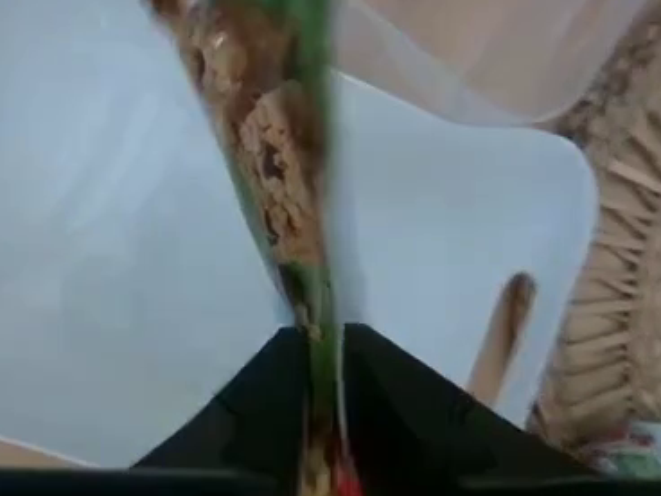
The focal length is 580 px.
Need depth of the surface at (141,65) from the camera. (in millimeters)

212mm

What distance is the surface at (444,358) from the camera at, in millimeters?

229mm

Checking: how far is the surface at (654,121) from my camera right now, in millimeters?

302mm

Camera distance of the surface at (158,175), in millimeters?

223mm

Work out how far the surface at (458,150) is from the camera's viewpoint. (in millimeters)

217mm

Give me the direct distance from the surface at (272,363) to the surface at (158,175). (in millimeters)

156mm

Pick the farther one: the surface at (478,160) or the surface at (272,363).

the surface at (478,160)

